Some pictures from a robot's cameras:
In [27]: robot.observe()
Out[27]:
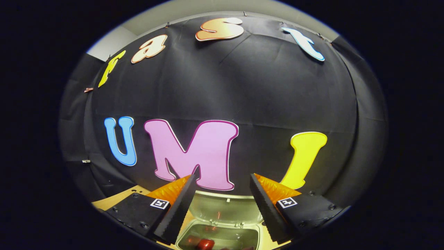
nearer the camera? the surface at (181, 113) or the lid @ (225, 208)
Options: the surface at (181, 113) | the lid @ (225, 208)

the lid @ (225, 208)

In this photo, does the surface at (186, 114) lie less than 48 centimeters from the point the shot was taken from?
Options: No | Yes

Yes

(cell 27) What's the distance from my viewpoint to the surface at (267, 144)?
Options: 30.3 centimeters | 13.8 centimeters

30.3 centimeters

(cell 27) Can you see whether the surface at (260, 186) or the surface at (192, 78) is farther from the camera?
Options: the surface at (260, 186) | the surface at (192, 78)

the surface at (192, 78)

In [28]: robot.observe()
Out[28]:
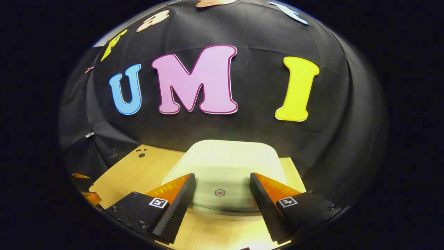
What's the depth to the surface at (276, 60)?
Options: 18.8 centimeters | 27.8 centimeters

27.8 centimeters

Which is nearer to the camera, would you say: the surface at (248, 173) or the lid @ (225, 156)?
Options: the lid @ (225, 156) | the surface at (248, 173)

the surface at (248, 173)

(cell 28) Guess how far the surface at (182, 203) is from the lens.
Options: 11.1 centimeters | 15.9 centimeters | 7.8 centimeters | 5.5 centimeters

7.8 centimeters

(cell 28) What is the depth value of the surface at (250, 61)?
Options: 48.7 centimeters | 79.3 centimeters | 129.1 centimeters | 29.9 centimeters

29.9 centimeters

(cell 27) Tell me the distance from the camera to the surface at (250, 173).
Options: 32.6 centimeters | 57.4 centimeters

32.6 centimeters

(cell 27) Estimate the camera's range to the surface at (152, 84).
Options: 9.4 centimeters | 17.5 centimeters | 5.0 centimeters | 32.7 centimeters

32.7 centimeters

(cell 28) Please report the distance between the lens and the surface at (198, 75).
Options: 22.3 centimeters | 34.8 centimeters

34.8 centimeters

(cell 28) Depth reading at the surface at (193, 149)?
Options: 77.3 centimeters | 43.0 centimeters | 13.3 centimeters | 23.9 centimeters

23.9 centimeters

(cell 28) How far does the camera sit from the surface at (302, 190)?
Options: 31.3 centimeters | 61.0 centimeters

31.3 centimeters

